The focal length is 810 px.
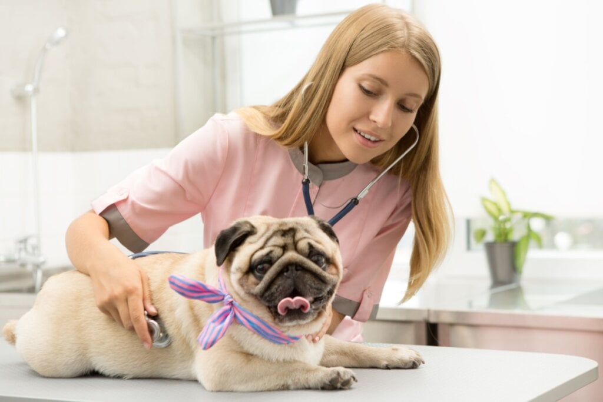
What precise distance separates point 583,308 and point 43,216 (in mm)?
2216

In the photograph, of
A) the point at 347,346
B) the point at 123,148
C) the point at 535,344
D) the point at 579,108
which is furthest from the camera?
the point at 123,148

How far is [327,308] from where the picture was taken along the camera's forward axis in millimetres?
1197

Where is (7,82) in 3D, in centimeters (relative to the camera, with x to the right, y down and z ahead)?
(-118, -48, 324)

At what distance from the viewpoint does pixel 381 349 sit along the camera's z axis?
133cm

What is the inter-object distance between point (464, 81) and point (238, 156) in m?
1.62

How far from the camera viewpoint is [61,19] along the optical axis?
352cm

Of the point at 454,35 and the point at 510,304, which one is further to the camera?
the point at 454,35

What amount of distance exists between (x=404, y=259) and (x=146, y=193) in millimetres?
1884

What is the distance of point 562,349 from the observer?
7.43ft

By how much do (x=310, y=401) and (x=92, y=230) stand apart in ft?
1.78

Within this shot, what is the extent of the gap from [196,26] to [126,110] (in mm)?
480

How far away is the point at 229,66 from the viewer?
137 inches

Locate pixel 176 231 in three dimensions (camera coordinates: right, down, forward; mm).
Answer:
(-528, 129, 3400)

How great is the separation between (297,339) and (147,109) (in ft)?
8.10

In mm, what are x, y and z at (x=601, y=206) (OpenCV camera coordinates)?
(1008, 20, 2709)

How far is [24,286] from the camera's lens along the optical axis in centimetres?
300

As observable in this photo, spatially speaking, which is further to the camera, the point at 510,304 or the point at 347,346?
the point at 510,304

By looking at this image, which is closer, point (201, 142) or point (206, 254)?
point (206, 254)

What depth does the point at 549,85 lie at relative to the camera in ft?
9.27

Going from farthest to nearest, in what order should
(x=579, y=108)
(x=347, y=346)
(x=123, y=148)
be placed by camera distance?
(x=123, y=148)
(x=579, y=108)
(x=347, y=346)

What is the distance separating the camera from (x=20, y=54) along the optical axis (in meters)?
3.28

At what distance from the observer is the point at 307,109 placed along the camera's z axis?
5.01 ft
